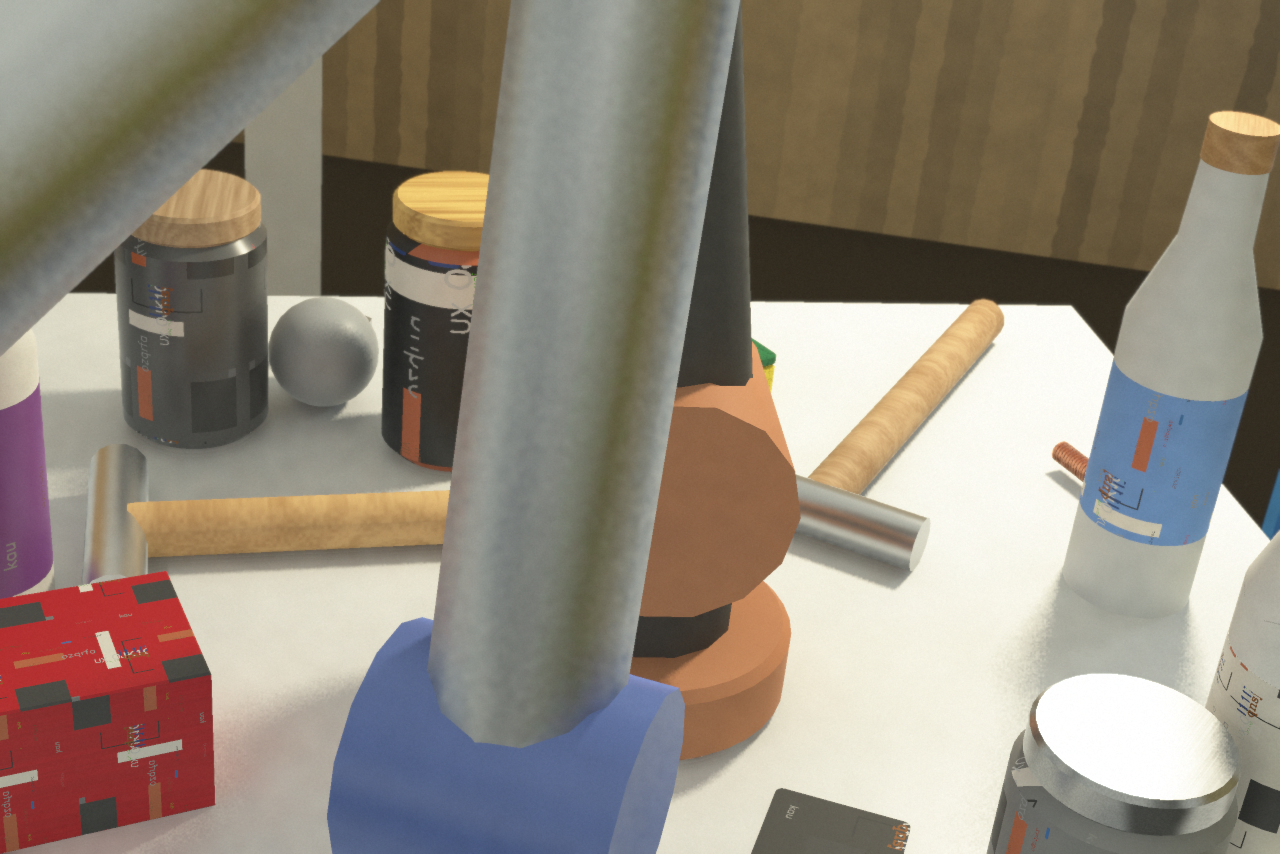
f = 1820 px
(1) From where this photo was taken, how far away is the ball at pixel column 323, row 351 in m?
Solution: 0.916
(2) Distance, the hammer at pixel column 881, row 440 to the bottle at pixel column 1176, row 389 in m?
Solution: 0.177
(3) between the point at column 303, row 828 and the jar at pixel column 195, row 316 which is further from camera
Solution: jar at pixel column 195, row 316
(4) Which is the more distant of the bottle at pixel column 1176, row 389 and the hammer at pixel column 881, row 440?
Solution: hammer
(5) The point at column 171, row 133 is how far from the camera in m?
Solution: 0.377
